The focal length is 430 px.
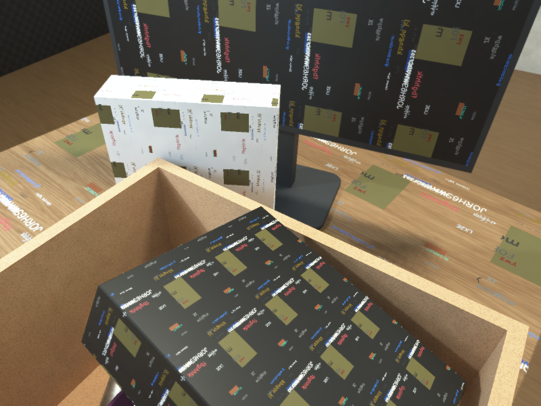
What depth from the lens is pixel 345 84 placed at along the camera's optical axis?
2.070ft

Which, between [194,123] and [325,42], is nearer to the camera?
[194,123]

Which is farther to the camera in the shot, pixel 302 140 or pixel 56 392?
pixel 302 140

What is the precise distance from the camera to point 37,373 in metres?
0.449

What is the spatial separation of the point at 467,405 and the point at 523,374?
24.4 cm

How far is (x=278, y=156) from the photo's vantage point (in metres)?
0.768

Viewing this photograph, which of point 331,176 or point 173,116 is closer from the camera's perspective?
point 173,116

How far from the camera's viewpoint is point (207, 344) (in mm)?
259

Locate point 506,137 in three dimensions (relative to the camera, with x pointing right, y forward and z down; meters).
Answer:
(1.365, 2.491, -0.377)

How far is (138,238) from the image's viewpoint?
0.505m

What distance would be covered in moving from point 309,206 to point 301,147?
20.4 cm

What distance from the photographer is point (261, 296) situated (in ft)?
1.011

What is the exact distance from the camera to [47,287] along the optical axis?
416 mm

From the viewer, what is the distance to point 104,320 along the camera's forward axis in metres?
0.266

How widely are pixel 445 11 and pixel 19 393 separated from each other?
0.641 metres

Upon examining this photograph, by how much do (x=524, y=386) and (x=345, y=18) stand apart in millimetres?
1326

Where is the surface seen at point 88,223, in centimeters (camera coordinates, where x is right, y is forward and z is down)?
(-18.1, 42.9, 2.1)

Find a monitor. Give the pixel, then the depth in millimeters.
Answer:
(341, 72), 622 millimeters
